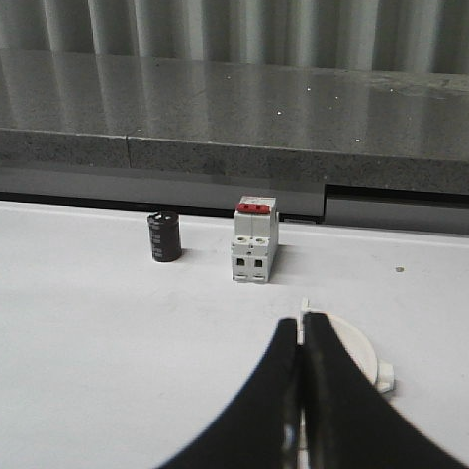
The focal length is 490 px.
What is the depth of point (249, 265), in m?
0.475
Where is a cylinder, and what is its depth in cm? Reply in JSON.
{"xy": [162, 222], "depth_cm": 49.2}
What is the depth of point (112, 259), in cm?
51.1
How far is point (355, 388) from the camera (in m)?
0.081
